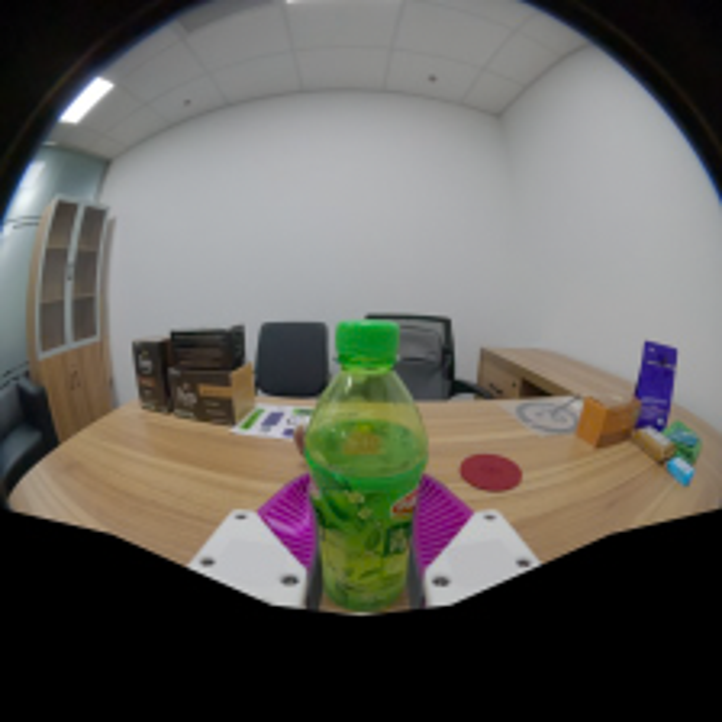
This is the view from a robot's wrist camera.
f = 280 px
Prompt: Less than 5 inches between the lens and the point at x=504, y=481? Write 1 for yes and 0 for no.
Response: 0

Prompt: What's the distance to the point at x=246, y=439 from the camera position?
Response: 15.8 inches.

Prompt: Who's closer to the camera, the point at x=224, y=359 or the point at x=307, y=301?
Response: The point at x=224, y=359.

